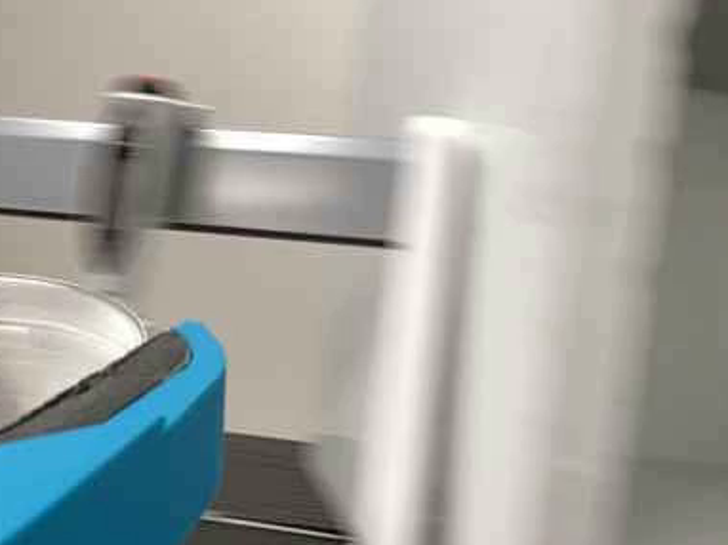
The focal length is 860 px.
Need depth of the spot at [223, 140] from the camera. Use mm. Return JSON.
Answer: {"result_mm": 405}
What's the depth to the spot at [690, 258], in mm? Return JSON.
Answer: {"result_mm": 605}
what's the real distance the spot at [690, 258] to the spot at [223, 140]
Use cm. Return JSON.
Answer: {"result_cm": 35.4}
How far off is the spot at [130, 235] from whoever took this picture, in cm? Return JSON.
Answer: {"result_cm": 36.9}
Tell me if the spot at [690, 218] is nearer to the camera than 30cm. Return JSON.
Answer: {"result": false}
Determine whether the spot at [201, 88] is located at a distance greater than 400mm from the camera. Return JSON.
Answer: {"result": true}
